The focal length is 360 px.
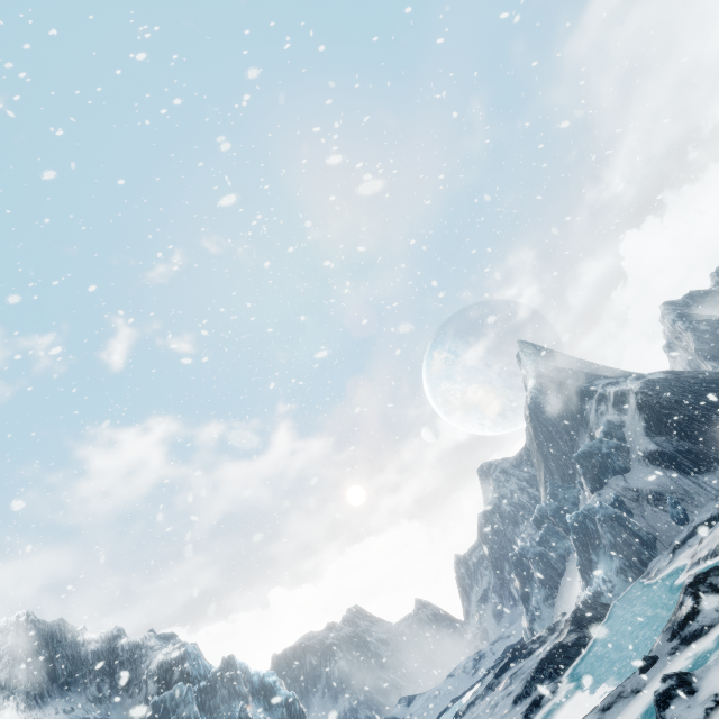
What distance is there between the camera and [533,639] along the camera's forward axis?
31.5m

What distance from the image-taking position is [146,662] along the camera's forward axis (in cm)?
3606

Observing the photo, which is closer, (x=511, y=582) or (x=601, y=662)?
(x=601, y=662)

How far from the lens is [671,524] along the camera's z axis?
28922 millimetres

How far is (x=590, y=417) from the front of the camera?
48.2 metres

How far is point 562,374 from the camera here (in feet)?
191

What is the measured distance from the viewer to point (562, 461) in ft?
176

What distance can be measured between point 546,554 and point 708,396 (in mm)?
24153

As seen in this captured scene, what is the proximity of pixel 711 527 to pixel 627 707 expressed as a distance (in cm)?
1752

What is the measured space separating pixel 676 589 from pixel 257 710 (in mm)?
33918

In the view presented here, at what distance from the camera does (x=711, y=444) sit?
3061cm

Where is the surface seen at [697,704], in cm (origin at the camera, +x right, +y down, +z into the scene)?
(770, 788, 820)

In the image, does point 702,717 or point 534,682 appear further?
point 534,682

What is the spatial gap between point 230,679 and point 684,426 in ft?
155

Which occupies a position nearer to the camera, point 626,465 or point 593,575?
point 593,575

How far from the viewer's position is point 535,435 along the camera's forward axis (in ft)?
197

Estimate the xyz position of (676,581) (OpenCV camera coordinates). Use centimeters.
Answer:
(1654, 1156, 1873)

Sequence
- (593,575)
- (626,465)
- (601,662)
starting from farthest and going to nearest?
(626,465) > (593,575) > (601,662)

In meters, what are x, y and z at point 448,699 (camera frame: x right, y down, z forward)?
(12.93, 49.22, 52.06)

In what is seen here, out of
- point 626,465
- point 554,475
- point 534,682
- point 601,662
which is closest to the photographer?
point 601,662

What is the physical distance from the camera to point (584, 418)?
50.9 meters

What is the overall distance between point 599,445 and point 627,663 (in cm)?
2931

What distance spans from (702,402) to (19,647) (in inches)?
2636
